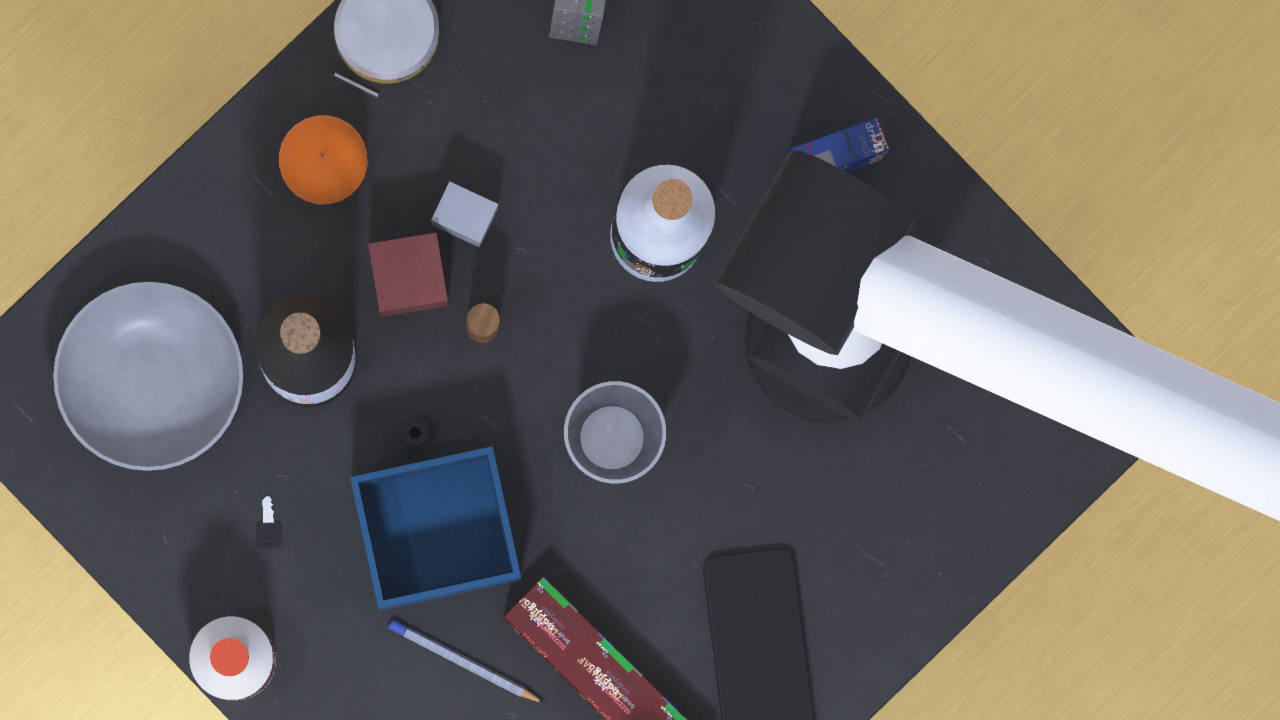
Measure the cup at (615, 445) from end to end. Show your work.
Physical span ≈ 8.3 cm
Opposite edges: (615, 381), (615, 482)
Span in pixels = 482 - 381 = 101 px
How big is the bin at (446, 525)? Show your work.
Physical span ≈ 11.6 cm
Opposite edges: (365, 543), (506, 513)
Span in pixels = √((506 - 365)² + (543 - 513)²) = 144 px
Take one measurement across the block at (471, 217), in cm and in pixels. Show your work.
Physical span ≈ 4.3 cm
Opposite edges: (440, 203), (489, 225)
Span in pixels = √((489 - 440)² + (225 - 203)²) = 54 px
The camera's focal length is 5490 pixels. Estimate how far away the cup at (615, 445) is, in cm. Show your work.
Distance = focal length × physical span / span in pixels = 5490 × 8.3 / 101 = 451.2 cm
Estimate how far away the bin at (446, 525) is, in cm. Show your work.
Distance = focal length × physical span / span in pixels = 5490 × 11.6 / 144 = 442.2 cm
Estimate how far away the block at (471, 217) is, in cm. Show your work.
Distance = focal length × physical span / span in pixels = 5490 × 4.3 / 54 = 437.2 cm
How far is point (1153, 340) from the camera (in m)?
5.380
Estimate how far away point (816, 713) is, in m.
4.449
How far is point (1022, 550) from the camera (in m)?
4.465
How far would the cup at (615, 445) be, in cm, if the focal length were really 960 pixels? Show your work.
Distance = focal length × physical span / span in pixels = 960 × 8.3 / 101 = 78.9 cm
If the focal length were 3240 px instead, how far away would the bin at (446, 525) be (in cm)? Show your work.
Distance = focal length × physical span / span in pixels = 3240 × 11.6 / 144 = 261.0 cm
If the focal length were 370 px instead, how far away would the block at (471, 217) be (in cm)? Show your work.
Distance = focal length × physical span / span in pixels = 370 × 4.3 / 54 = 29.5 cm
